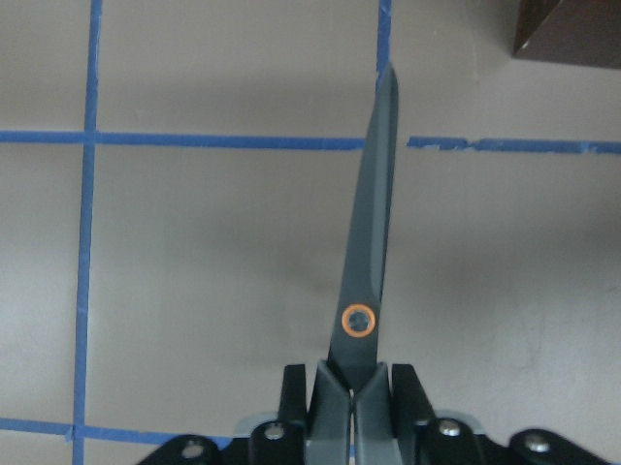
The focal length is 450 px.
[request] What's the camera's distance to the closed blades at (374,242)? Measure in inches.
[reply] 5.8 in
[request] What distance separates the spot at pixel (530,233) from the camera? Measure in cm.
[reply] 35.0 cm
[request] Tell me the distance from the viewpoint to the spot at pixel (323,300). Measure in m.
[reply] 0.362 m
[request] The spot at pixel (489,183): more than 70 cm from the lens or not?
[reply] no
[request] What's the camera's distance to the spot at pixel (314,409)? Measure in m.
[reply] 0.136 m
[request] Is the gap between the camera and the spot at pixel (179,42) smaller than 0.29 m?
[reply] no
